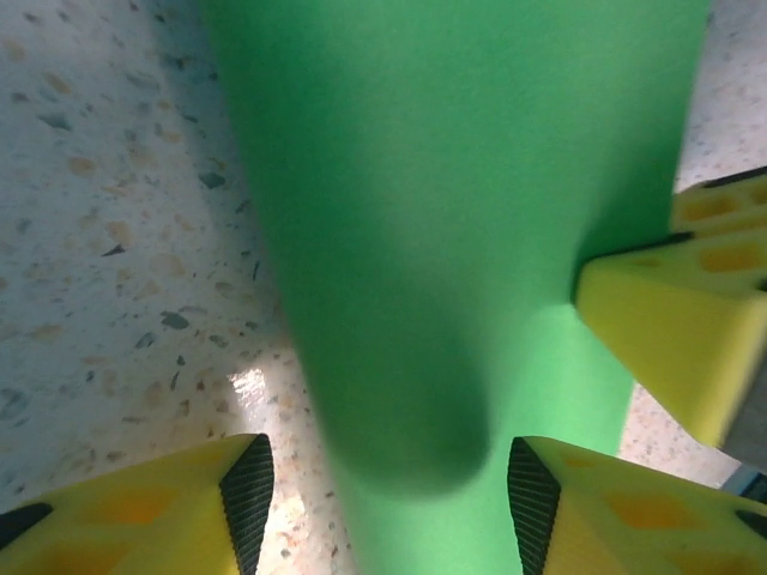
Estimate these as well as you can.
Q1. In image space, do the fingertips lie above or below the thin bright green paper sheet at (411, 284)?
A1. below

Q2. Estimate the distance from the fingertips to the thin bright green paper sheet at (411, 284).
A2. 35 millimetres

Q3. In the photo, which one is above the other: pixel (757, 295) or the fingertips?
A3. pixel (757, 295)

